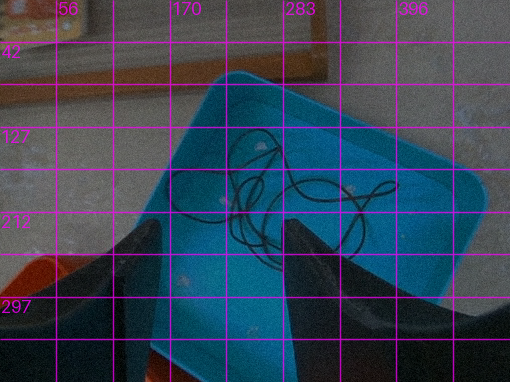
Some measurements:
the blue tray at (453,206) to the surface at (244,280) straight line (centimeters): 15.4
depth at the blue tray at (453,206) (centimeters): 30.7
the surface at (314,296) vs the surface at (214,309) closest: surface at (314,296)
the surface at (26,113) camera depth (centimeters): 37.5
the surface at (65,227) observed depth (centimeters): 35.0
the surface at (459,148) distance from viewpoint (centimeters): 31.6
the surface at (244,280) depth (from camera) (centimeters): 31.9
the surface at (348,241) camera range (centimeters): 31.4
